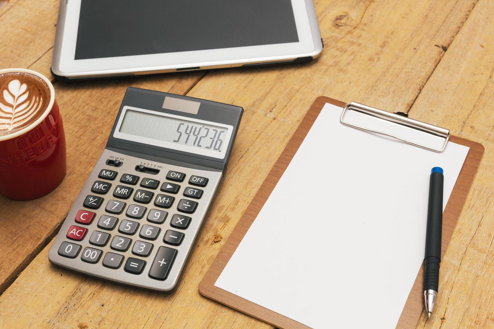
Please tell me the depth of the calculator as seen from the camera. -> About 55.3 cm.
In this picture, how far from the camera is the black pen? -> About 53.1 cm.
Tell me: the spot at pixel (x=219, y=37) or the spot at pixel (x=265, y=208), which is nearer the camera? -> The spot at pixel (x=265, y=208).
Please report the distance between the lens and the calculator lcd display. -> About 58.8 cm.
